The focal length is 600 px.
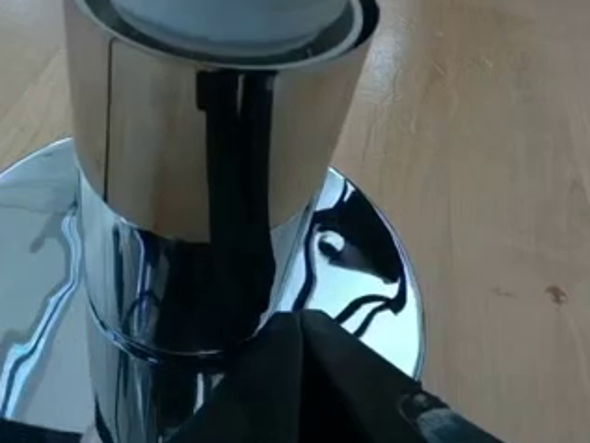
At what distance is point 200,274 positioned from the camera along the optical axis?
8.8 centimetres

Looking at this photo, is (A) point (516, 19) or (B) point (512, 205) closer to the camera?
(B) point (512, 205)

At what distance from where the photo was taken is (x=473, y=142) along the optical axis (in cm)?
22.1

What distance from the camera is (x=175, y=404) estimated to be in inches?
4.00

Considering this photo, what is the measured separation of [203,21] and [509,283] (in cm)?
14.2

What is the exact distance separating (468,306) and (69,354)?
10.9 cm

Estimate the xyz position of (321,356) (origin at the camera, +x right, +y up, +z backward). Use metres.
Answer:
(0.003, -0.019, -0.086)

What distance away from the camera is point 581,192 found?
21.5 cm

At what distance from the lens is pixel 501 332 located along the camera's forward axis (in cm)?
17.0

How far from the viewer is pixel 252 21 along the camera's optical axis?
0.221 ft

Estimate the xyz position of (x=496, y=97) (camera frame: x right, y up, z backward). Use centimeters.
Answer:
(7.7, 4.8, -24.1)

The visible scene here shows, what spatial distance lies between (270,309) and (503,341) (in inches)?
3.60

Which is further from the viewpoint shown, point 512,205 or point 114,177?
point 512,205

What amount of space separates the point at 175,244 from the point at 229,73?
2.8 cm

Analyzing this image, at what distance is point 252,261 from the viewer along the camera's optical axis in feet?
0.293

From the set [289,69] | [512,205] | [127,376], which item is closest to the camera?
[289,69]

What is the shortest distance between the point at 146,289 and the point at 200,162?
26 mm

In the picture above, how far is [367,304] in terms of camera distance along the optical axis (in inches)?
5.39

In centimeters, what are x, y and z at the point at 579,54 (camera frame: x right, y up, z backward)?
(12.3, 7.2, -27.4)

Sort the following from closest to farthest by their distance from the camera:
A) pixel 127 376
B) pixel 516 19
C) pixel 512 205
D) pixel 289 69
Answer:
pixel 289 69 → pixel 127 376 → pixel 512 205 → pixel 516 19

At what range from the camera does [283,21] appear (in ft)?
0.225

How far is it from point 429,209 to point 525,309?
1.64 inches

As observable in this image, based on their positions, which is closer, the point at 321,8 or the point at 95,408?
the point at 321,8
